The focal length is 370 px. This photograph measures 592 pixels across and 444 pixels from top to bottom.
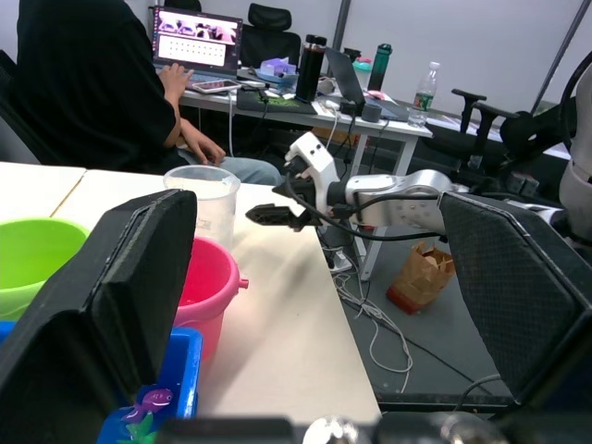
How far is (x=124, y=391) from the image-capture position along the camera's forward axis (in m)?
0.065

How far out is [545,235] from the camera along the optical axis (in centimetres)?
6.7

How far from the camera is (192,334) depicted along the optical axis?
0.774 ft

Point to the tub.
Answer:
(177,385)

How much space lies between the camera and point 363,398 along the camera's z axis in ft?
1.028

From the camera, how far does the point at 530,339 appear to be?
0.210 feet

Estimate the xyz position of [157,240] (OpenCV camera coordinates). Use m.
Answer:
(-0.026, 0.003, 0.069)

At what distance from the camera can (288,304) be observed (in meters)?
0.398

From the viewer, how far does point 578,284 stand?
0.188 feet

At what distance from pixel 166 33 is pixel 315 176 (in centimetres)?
107.0

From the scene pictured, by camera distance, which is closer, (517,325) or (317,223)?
(517,325)

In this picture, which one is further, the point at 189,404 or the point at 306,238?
the point at 306,238

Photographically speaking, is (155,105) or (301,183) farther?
(155,105)

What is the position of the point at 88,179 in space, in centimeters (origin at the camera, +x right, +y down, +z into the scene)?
(-33.7, -6.9, 58.6)

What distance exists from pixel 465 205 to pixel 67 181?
2.058 ft

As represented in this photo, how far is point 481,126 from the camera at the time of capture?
6.013 ft

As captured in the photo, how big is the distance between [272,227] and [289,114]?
69.9cm

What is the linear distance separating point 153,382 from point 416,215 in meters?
0.362
